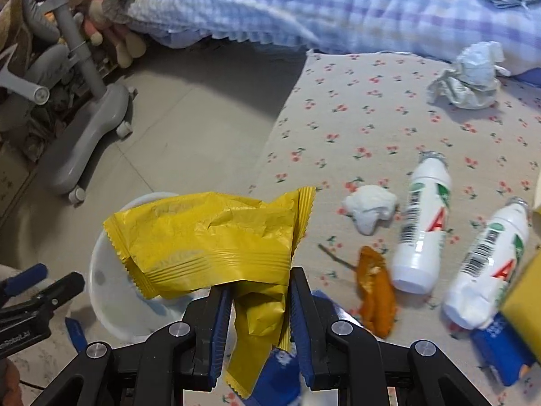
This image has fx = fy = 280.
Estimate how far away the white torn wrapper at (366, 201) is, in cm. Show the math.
True size ≈ 3.2 cm
Endpoints: (356, 189), (382, 220)
Size in the image = √((382 - 356)² + (220 - 189)²) = 40 px
Depth = focal length · true size / size in the image = 280 · 3.2 / 40 = 22.4 cm
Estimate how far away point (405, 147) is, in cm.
24.0
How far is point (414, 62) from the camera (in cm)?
28.8
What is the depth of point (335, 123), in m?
0.289
